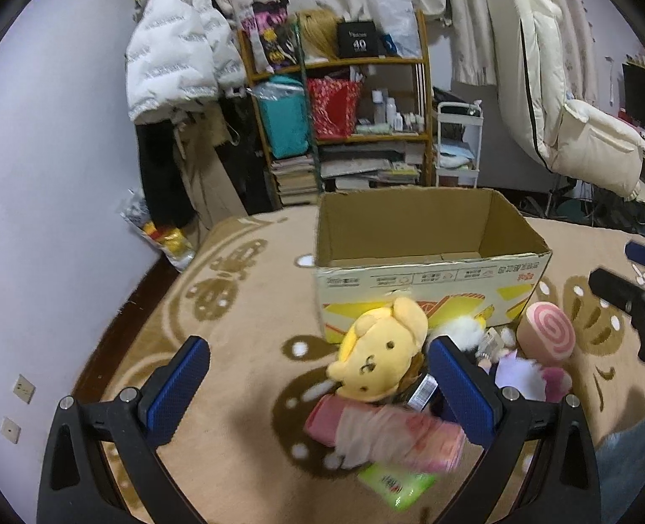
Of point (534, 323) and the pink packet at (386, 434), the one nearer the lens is the pink packet at (386, 434).
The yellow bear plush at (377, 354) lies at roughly 207 millimetres from the camera.
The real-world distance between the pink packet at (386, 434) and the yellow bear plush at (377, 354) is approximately 70 millimetres.
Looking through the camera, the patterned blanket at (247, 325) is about 319 millimetres away.
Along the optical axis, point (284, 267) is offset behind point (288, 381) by 145 millimetres.
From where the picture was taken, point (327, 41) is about 737 millimetres away.
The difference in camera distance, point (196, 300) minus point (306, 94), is -440 millimetres.
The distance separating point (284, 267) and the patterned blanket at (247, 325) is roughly 116 millimetres.
